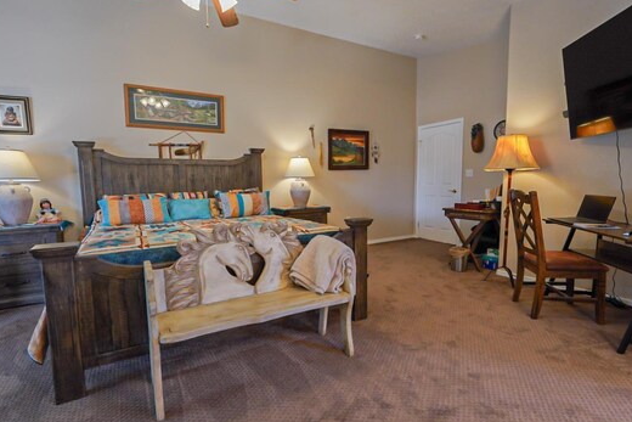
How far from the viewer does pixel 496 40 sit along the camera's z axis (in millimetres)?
4872

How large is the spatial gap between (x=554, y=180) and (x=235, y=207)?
3391mm

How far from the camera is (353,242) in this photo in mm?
2701

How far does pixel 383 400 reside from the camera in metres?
1.78

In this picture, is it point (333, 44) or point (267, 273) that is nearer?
point (267, 273)

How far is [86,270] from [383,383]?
175 centimetres

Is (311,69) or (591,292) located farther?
(311,69)

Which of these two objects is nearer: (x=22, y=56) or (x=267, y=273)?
(x=267, y=273)

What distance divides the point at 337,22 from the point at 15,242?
433cm

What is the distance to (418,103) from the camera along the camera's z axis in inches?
236

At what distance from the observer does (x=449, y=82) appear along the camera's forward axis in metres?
5.50

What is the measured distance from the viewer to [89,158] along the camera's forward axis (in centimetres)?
337

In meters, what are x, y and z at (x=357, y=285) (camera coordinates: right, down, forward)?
(0.33, 0.59, 2.72)

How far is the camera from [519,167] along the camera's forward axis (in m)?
3.60

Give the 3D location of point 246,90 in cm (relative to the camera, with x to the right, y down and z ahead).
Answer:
(-91, -155, 434)

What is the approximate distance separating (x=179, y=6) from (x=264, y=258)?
333 cm

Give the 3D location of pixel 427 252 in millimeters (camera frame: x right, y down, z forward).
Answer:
(1650, 618, 5122)

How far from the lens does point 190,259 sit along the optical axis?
2.01 m

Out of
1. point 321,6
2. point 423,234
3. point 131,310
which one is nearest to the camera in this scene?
point 131,310

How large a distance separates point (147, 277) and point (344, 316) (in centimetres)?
121

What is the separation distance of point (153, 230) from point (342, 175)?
3.23 metres

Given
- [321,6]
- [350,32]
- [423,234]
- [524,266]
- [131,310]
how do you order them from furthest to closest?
[423,234] > [350,32] > [321,6] > [524,266] > [131,310]

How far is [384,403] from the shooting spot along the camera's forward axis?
5.77 ft
